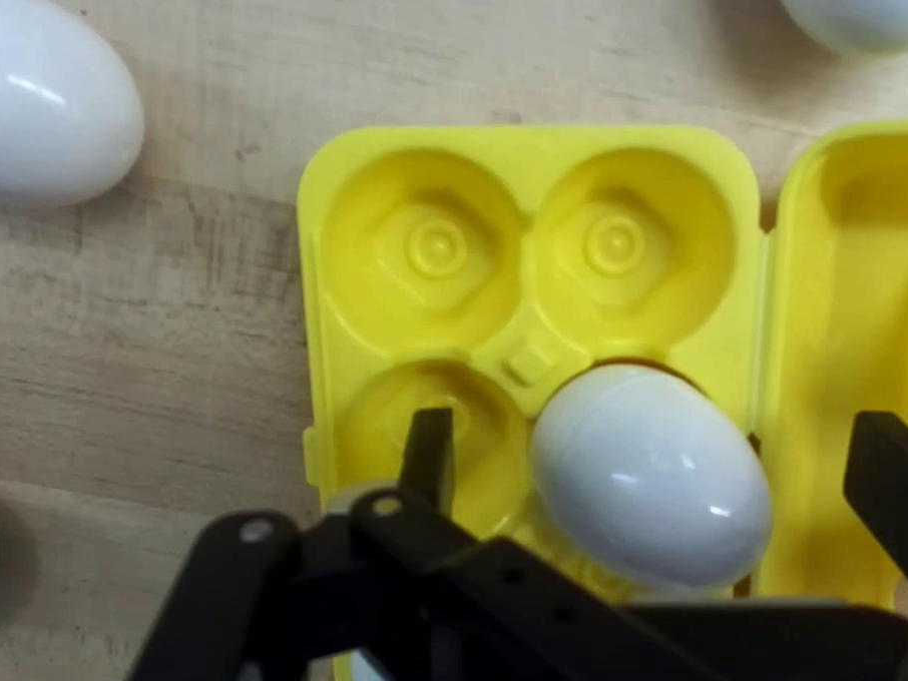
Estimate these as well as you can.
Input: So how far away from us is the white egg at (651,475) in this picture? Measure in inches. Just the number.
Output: 5.9
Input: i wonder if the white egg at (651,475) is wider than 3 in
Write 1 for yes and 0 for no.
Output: 0
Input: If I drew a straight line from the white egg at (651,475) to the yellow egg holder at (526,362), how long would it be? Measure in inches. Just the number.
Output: 1.5
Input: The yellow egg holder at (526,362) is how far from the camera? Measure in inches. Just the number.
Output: 6.6
